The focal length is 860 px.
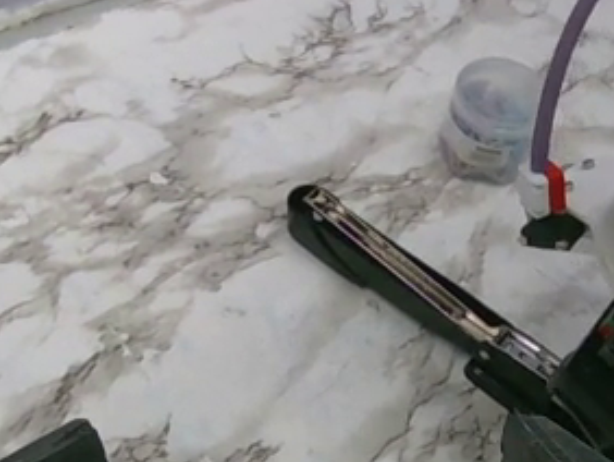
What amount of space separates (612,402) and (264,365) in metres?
0.19

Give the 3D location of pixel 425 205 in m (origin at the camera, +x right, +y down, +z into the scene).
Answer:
(0.074, -0.015, 0.534)

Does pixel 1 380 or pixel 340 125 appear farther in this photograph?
pixel 340 125

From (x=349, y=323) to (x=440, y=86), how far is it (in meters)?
0.20

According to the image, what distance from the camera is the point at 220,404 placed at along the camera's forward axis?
441mm

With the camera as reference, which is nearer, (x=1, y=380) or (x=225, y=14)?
(x=1, y=380)

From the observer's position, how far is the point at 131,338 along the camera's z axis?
459 mm

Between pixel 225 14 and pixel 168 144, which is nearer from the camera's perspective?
pixel 168 144

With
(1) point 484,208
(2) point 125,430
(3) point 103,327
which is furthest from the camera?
(1) point 484,208

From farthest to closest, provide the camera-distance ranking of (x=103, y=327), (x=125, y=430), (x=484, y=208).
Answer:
(x=484, y=208) → (x=103, y=327) → (x=125, y=430)

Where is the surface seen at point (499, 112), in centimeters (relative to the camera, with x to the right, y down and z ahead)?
(11.5, -7.0, 51.6)

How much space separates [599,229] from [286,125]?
253 millimetres

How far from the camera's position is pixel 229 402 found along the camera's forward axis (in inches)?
17.41

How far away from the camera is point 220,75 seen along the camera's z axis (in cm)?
58.3

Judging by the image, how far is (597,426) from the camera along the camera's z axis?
0.35 meters

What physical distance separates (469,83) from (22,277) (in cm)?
28.3

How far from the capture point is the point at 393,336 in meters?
0.48

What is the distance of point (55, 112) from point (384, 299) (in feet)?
0.78

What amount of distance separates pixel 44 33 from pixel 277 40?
0.15m

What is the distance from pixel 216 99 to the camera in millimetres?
570

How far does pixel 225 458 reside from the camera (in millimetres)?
423

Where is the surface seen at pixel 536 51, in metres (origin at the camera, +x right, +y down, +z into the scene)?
(0.167, -0.129, 0.631)

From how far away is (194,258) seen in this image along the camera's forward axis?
1.619 ft
